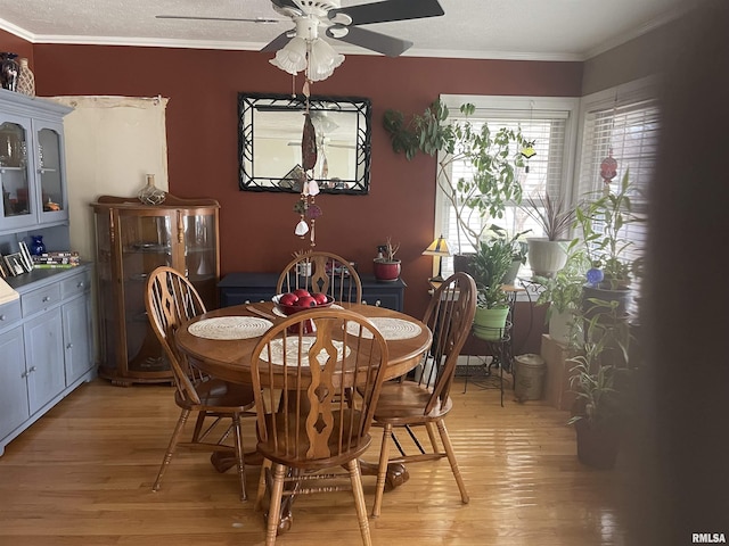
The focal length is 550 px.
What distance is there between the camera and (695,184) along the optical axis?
0.83ft

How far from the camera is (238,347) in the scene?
2.08 m

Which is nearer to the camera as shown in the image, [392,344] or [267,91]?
[392,344]

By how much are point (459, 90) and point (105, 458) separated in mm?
2958

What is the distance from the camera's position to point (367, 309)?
2730mm

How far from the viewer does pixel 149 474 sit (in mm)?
2439

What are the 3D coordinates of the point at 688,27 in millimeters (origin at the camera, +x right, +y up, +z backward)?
(148, 112, -251)

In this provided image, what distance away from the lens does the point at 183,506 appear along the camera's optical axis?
2219 millimetres

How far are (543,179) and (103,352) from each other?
297cm

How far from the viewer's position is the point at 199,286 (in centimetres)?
353

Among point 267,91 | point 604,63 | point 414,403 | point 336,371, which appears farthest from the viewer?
point 267,91

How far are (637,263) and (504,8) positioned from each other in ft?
8.99

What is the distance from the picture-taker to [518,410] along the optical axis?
123 inches

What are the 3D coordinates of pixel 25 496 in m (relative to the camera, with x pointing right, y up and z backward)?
(-1.40, -0.93, -2.27)

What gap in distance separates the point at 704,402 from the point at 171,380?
3543 millimetres

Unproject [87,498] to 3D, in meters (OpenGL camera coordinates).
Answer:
(-1.14, -0.93, -2.26)

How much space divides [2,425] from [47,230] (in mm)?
1364

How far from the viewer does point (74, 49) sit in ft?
11.3

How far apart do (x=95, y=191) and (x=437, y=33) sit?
237 centimetres

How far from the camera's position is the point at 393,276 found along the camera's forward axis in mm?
3467

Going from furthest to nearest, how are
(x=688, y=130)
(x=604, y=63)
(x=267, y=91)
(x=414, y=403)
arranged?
(x=267, y=91)
(x=414, y=403)
(x=604, y=63)
(x=688, y=130)

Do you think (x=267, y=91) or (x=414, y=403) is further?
(x=267, y=91)

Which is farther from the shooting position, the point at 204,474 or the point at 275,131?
the point at 275,131
